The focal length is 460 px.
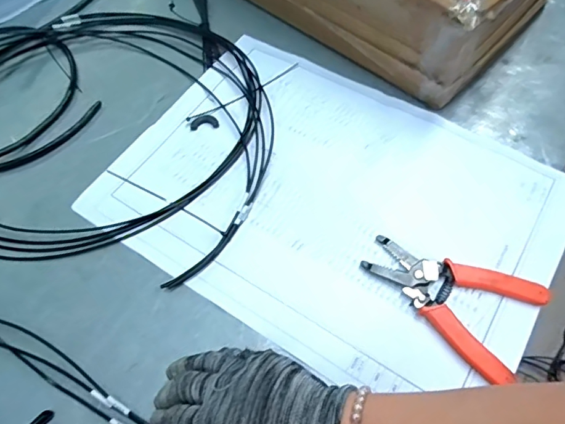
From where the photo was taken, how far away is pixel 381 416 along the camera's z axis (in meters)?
0.28

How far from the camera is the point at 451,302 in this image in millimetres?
399

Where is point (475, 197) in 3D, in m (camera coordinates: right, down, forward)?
(0.191, -0.014, 0.458)

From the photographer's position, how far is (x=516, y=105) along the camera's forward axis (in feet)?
1.68

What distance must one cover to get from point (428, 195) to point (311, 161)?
0.12 metres

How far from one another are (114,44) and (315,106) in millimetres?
274

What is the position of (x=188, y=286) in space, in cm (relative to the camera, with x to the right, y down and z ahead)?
(-8.5, 6.7, 42.1)

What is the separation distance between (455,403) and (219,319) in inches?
8.11

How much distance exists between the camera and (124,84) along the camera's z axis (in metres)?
0.55

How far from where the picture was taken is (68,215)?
1.522 ft

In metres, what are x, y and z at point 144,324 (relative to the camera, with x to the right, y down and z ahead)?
(-0.120, 0.098, 0.405)

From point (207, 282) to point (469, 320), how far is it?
0.754ft

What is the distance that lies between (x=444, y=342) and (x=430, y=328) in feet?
0.05

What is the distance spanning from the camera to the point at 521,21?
0.54 metres

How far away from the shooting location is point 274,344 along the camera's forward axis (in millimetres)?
389

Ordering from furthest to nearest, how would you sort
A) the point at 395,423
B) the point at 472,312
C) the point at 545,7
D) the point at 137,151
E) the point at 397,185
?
1. the point at 545,7
2. the point at 137,151
3. the point at 397,185
4. the point at 472,312
5. the point at 395,423

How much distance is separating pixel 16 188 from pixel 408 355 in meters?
0.42

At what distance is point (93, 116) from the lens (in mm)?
532

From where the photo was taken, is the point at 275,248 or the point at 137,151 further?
the point at 137,151

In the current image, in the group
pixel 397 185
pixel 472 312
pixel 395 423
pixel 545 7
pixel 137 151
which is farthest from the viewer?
pixel 545 7

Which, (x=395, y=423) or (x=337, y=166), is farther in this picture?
(x=337, y=166)

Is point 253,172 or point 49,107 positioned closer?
point 253,172

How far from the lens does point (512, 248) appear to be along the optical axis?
1.398ft
